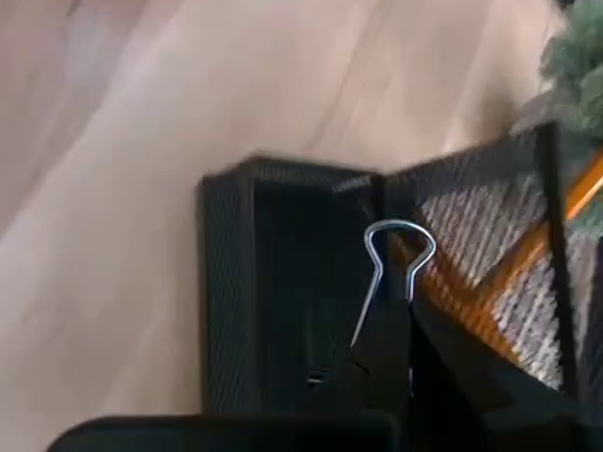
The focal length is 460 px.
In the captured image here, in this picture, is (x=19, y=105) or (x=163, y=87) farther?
(x=163, y=87)

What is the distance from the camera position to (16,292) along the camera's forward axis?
129 millimetres

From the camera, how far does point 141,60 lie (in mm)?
155

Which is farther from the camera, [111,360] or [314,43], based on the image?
[314,43]

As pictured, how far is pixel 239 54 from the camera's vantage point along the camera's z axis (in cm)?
17.4

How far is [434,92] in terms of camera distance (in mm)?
235

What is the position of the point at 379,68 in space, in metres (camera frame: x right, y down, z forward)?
(0.037, -0.074, 0.215)

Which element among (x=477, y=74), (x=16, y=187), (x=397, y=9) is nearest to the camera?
(x=16, y=187)

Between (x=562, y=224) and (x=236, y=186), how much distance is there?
99mm

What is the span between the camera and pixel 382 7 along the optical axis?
221 mm

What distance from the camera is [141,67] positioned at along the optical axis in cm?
15.5

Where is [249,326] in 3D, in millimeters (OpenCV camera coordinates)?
(-15, 31, 143)

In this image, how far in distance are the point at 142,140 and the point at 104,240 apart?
0.033 meters

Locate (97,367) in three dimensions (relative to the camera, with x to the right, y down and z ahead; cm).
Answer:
(-5.6, 4.0, 13.7)

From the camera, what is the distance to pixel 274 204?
16.0 cm

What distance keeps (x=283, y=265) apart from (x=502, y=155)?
3.20 inches

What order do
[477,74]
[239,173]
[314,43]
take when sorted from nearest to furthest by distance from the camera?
[239,173] → [314,43] → [477,74]

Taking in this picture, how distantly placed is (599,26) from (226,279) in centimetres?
19.9

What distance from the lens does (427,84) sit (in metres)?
0.233

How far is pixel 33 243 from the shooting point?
0.133 metres

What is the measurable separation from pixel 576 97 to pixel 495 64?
85 millimetres

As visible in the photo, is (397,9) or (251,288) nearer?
(251,288)

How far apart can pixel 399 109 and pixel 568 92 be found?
0.082 m
